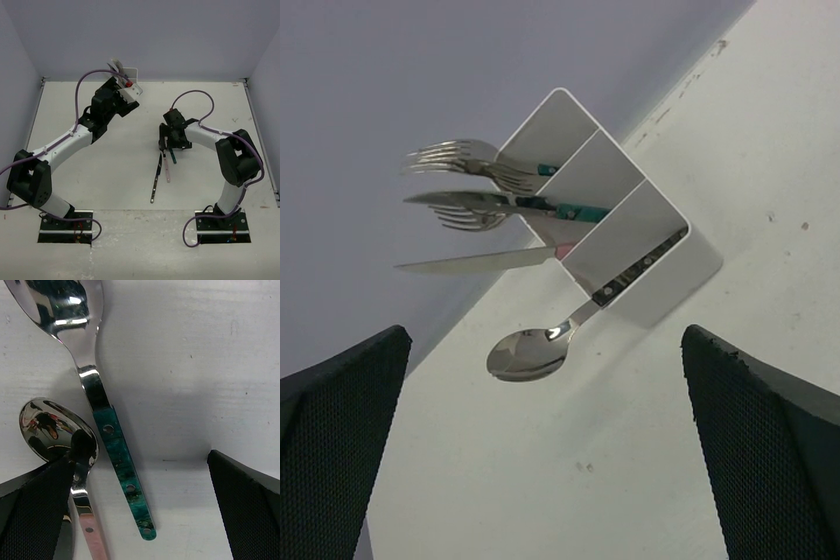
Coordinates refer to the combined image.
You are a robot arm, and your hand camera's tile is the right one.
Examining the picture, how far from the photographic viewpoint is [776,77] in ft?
1.300

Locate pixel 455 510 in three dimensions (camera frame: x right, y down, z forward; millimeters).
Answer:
(-108, 239, 467)

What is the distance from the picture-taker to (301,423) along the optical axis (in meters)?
0.094

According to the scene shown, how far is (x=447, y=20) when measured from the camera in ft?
1.228

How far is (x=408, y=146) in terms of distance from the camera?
43.3cm

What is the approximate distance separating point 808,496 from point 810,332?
11.09 inches

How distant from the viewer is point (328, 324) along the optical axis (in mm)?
535

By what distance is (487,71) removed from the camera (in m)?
0.417

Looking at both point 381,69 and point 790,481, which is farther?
point 381,69

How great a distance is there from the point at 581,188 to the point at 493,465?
28.5 cm

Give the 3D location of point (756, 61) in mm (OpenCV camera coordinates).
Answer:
(181, -201, 415)

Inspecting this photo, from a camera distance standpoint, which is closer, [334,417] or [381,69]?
[334,417]

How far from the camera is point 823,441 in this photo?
0.065 meters

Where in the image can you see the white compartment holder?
(649,239)

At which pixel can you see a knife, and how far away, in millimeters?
[476, 263], 331 millimeters

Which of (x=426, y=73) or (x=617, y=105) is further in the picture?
(x=617, y=105)

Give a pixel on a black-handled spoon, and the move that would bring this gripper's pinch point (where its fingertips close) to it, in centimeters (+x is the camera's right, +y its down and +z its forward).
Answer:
[530,351], offset (-1.3, 2.2, 15.4)

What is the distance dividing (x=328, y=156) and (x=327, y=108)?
0.044m

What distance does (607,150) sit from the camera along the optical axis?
0.360 m

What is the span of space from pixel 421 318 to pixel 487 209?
277mm
